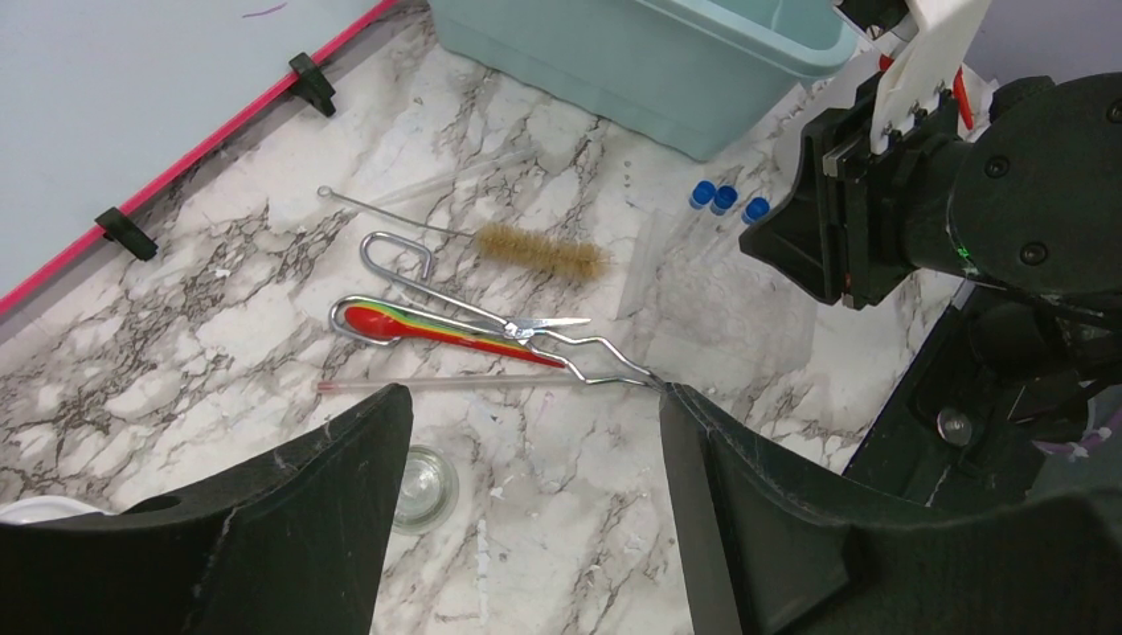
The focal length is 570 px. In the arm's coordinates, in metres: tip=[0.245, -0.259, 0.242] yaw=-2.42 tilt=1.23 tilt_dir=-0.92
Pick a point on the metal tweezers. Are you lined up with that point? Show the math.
Metal tweezers: at (516, 330)
Spot straight below the gripper: (476, 477)
Offset right in the picture ≈ 0.021 m
Offset up in the picture ≈ 0.095 m
Picture right, in the arm's axes = (cos(yaw), sin(yaw)) = (cos(-2.42), sin(-2.42)) = (-0.751, -0.661)
Picture up, in the arm's axes = (-sin(yaw), cos(yaw)) = (0.661, -0.751)
Move = offset right × picture right + offset up × picture up = 0.021 × (-0.751, -0.661) + 0.095 × (0.661, -0.751) = (0.047, -0.085) m
Goal = tip + move = (0.245, -0.259) + (0.047, -0.085) = (0.292, -0.344) m
Distance to move = √(0.047² + (-0.085)²) = 0.097 m
Lined up (within 0.02 m)? 0.097 ≥ 0.02, so no
